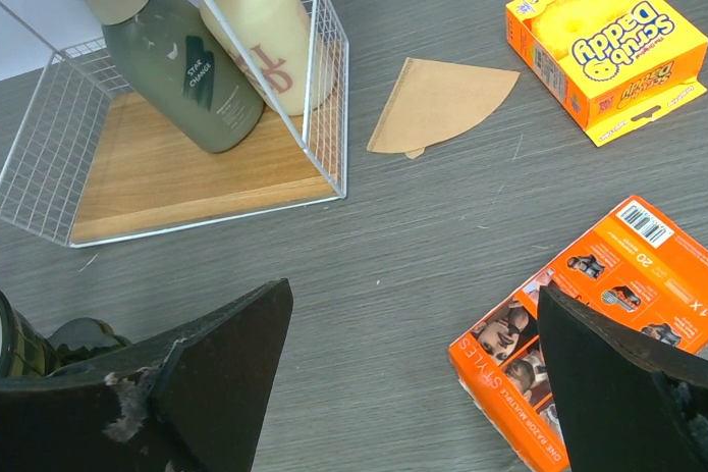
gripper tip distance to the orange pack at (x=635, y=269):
21 centimetres
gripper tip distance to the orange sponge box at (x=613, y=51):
30 centimetres
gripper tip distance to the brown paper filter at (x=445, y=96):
31 centimetres
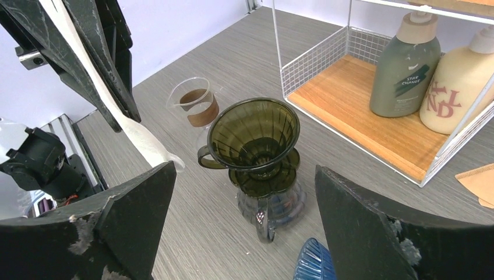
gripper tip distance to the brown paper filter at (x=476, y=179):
39 centimetres
